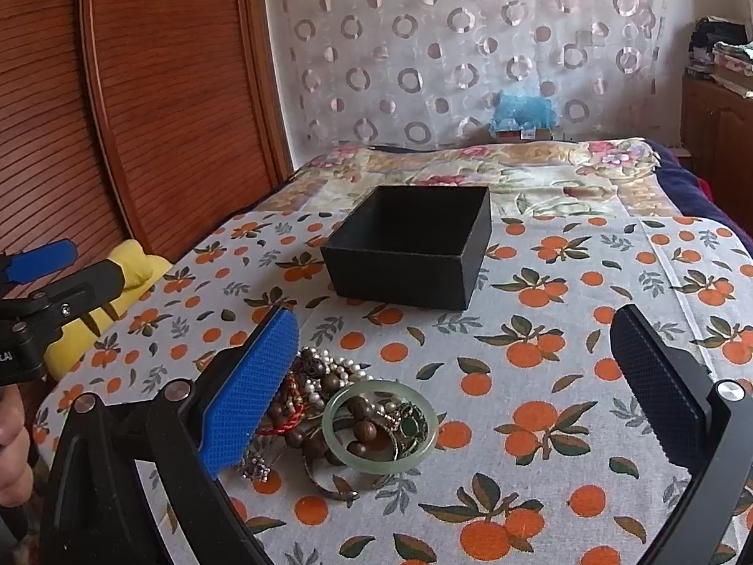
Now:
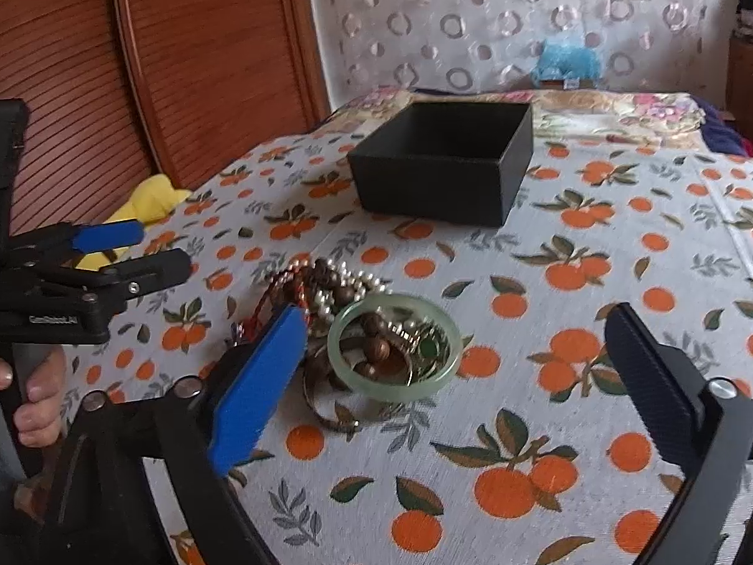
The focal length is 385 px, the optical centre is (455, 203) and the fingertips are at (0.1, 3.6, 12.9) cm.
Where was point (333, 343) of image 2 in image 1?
[327, 428]
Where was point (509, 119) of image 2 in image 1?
[468, 211]
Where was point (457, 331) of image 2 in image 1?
[432, 410]
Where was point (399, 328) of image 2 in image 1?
[382, 410]
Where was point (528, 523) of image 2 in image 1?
[507, 563]
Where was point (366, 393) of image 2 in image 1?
[359, 468]
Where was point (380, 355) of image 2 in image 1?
[369, 436]
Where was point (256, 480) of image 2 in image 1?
[272, 545]
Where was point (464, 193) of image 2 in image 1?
[430, 281]
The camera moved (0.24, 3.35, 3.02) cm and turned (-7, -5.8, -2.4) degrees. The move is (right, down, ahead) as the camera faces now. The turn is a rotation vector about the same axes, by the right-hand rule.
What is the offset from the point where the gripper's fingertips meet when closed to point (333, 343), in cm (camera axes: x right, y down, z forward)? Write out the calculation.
Match in image 1: (327, 428)
Lens distortion: too large to triangulate
Depth ≈ 18.2 cm
Right of the camera ≈ -6.3 cm
Down from the camera ≈ 7.2 cm
Offset = (right, down, depth) - fingertips = (-6.3, 7.2, 18.2) - (0.1, 3.6, 12.9) = (-6.4, 3.6, 5.3) cm
Would closing now pinch that exact spot? no
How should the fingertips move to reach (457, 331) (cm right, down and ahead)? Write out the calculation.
Match in image 1: (432, 410)
Lens distortion: too large to triangulate
Depth ≈ 20.2 cm
Right of the camera ≈ 0.1 cm
Down from the camera ≈ 7.0 cm
Offset = (right, down, depth) - fingertips = (0.1, 7.0, 20.2) - (0.1, 3.6, 12.9) = (0.0, 3.4, 7.3) cm
Would closing now pinch that exact spot? no
